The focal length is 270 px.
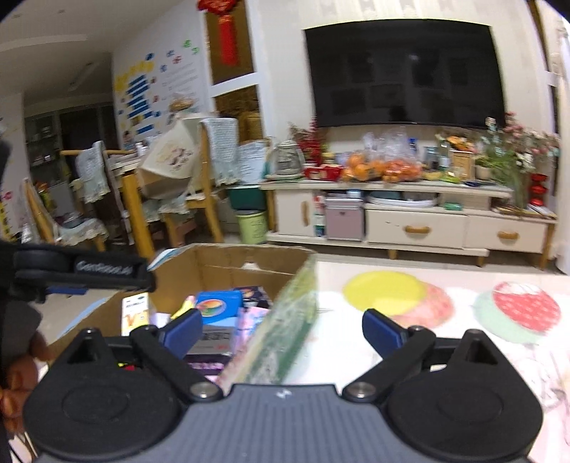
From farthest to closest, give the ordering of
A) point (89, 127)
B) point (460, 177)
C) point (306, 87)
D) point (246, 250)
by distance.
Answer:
point (89, 127)
point (306, 87)
point (460, 177)
point (246, 250)

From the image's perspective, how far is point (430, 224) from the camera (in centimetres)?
113.0

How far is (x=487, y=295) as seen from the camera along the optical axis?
1.085 feet

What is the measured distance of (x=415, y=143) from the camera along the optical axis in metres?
1.255

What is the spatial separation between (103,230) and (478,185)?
2165 mm

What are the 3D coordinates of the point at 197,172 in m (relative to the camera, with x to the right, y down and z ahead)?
(-0.513, -0.446, 1.450)

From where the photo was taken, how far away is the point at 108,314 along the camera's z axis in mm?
265

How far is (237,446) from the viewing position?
41 mm

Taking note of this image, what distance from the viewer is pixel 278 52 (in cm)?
134.0

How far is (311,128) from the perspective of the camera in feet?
4.817

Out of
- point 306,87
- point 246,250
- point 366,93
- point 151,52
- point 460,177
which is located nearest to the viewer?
point 246,250

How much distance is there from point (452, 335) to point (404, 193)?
107.1 centimetres

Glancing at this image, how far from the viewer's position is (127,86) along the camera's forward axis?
1904 millimetres

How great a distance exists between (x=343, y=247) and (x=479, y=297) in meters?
1.158

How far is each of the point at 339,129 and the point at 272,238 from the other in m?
0.766

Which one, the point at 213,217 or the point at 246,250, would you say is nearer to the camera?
the point at 246,250

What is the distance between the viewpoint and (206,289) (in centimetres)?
43.1

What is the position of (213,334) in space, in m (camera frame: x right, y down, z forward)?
(-0.060, 0.072, 0.211)

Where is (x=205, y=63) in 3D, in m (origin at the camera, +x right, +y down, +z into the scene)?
(-0.584, -1.361, 1.528)

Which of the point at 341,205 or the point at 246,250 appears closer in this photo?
the point at 246,250

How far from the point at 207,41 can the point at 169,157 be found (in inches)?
40.30

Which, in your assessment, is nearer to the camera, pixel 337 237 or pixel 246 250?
pixel 246 250

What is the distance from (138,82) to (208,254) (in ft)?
8.087
